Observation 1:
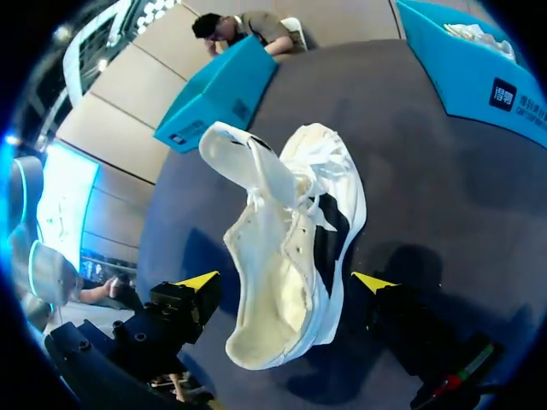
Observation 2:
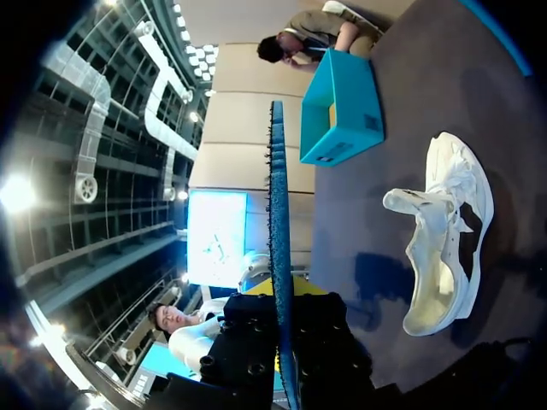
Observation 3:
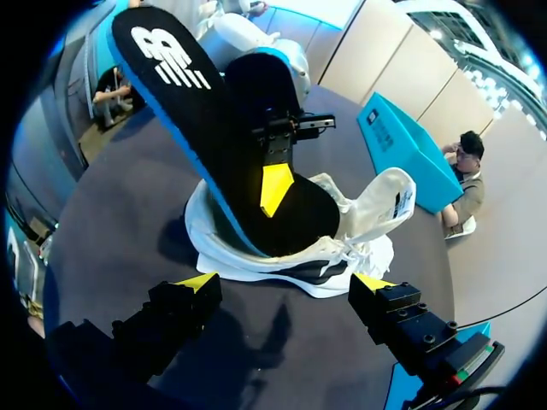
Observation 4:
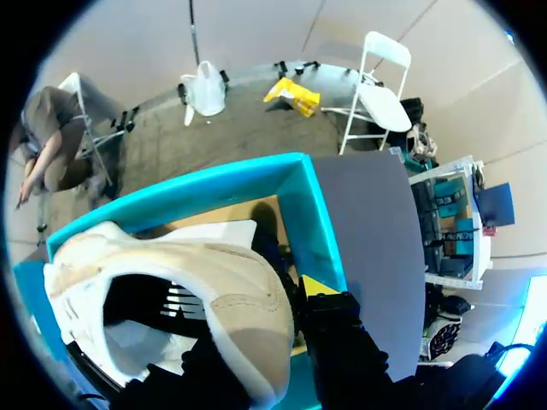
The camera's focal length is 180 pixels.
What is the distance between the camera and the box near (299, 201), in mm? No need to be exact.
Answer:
179 millimetres
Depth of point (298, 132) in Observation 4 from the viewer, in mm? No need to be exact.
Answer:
1178 millimetres
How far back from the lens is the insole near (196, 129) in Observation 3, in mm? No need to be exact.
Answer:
63 millimetres
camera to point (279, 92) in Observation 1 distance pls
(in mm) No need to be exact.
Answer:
373 millimetres
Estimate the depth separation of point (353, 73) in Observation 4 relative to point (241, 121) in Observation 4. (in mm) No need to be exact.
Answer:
331 millimetres
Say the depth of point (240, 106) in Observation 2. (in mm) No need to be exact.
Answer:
2091 millimetres
